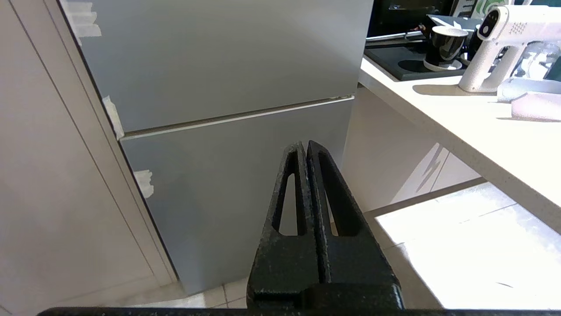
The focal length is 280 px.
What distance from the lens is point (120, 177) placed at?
0.788 metres

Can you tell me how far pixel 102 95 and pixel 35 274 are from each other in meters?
0.743

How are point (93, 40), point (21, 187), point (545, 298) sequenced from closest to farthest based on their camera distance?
point (93, 40)
point (21, 187)
point (545, 298)

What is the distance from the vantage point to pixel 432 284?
1148mm

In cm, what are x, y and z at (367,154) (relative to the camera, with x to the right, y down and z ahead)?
(31.7, -1.4, 106.6)

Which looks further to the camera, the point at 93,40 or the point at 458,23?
the point at 458,23

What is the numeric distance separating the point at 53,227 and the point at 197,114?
0.579 meters

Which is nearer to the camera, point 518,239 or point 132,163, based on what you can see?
point 132,163

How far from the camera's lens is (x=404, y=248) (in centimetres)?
126.5

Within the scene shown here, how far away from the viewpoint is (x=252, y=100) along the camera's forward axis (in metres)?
0.675

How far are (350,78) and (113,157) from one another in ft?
2.144

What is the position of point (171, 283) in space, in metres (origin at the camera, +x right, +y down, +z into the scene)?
(-0.453, 0.506, 1.142)

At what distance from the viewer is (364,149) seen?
104.5 cm

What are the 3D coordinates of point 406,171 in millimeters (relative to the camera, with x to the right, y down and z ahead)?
(533, 58, 1226)

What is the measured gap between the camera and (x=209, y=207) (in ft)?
2.761

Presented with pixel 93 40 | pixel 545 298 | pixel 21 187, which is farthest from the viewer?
pixel 545 298

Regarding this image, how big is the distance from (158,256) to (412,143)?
105.3 centimetres

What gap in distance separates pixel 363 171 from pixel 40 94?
1.002 m

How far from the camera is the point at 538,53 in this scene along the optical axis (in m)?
0.653

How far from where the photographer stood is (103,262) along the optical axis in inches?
37.82

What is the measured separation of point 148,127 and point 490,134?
705mm

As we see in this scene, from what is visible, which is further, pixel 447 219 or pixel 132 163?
pixel 447 219

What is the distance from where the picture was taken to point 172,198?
0.772m
